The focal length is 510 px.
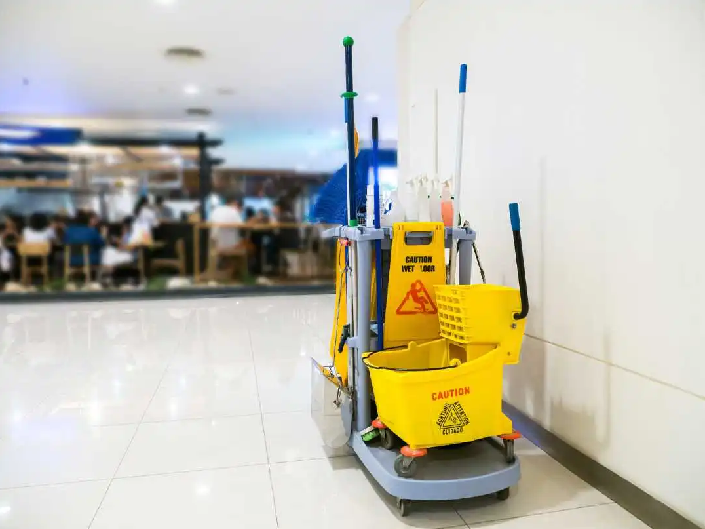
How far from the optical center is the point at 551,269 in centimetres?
204

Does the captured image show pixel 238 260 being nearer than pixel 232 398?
No

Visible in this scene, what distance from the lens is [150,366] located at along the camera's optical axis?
3545 mm

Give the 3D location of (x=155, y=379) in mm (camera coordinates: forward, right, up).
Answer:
(3205, -1241, -727)

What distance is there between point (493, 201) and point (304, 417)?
56.2 inches

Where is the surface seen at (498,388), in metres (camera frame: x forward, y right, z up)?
(1.69, 0.48, -0.41)

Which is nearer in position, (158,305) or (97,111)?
(158,305)

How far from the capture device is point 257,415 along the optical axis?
101 inches

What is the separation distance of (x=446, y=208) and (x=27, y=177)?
8.32m

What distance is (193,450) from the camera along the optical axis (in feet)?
7.06

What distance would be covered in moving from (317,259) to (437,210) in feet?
21.4

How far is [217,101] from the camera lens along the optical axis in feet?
24.3

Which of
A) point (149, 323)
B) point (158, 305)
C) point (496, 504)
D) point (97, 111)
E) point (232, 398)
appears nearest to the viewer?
point (496, 504)

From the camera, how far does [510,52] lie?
232 cm

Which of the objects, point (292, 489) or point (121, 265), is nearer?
point (292, 489)

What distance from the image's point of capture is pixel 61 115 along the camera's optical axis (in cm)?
821

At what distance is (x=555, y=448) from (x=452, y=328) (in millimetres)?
728

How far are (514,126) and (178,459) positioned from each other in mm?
2029

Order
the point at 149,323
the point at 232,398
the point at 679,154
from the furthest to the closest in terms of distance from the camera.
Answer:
the point at 149,323 > the point at 232,398 > the point at 679,154

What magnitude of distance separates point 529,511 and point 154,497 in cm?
126

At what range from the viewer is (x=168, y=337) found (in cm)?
459

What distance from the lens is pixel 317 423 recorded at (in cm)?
218

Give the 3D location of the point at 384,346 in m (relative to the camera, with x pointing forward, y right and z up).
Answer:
(1.94, 0.12, -0.31)
